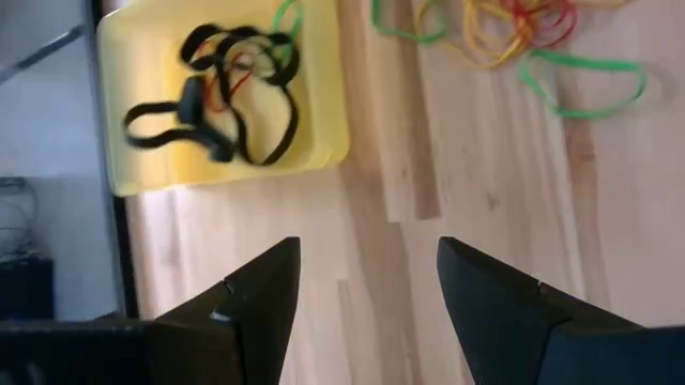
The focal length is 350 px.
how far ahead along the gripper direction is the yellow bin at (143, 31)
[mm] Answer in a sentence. The along-axis distance from the fingertips to the yellow bin at (143, 31) works out to 321 mm.
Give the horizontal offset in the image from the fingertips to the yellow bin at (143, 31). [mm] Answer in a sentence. I need to move sideways to line up with the yellow bin at (143, 31), and the move is 234 mm to the left.
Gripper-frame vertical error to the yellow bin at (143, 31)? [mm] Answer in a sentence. The TCP, moving up or down in the gripper's frame to center on the yellow bin at (143, 31), needs to go 96 mm up.
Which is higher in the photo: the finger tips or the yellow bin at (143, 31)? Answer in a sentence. The yellow bin at (143, 31) is higher in the photo.
